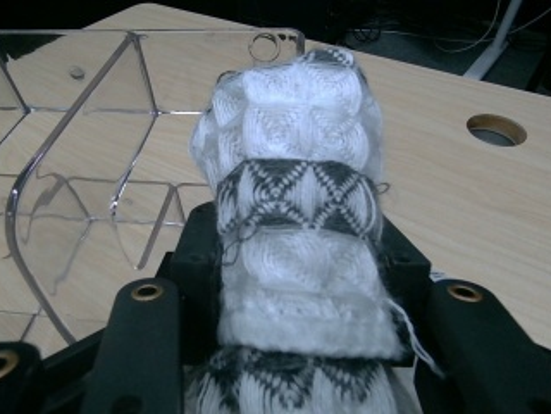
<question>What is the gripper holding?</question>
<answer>It is holding a patterned knitted item that looks like a sock.</answer>
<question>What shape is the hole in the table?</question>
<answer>The hole in the table is round.</answer>
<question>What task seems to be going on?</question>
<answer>Handling a knitted item, perhaps placing it in a container.</answer>
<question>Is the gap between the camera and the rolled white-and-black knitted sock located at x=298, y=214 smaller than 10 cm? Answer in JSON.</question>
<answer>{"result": true}</answer>
